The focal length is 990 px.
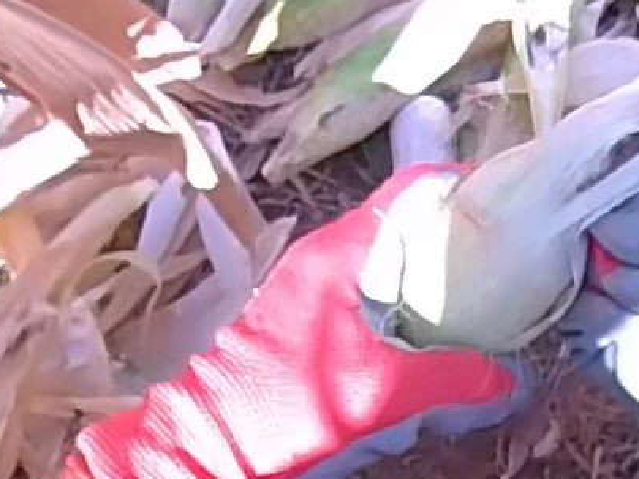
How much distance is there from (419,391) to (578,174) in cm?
7.5

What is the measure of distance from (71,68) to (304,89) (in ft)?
1.16

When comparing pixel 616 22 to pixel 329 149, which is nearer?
pixel 329 149

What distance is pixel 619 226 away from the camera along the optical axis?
271 mm

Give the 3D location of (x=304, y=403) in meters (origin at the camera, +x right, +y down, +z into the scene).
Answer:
(-0.004, 0.047, 0.281)

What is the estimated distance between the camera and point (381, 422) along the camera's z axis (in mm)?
281

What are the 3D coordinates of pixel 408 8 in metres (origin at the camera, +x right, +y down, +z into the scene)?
(0.065, -0.164, 0.729)

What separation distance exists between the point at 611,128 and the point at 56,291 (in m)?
0.46

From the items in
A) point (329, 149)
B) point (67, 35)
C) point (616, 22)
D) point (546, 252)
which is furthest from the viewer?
point (616, 22)

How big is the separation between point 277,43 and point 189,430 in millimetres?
503

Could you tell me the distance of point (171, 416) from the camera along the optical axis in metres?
0.29

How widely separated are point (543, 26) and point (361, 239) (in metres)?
0.47

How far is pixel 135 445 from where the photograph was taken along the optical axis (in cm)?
28.3

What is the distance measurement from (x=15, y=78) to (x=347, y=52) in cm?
37.9

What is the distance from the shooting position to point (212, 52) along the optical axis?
73.5cm

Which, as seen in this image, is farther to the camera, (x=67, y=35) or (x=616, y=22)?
(x=616, y=22)

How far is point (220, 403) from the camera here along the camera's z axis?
0.29 metres

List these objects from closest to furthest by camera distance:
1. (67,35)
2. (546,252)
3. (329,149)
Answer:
(546,252), (67,35), (329,149)

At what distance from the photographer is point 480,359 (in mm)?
290

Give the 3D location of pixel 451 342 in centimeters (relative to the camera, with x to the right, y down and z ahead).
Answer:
(4.1, 3.2, 30.3)

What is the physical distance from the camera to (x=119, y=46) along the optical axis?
0.72 m

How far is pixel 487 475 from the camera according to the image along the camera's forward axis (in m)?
0.69
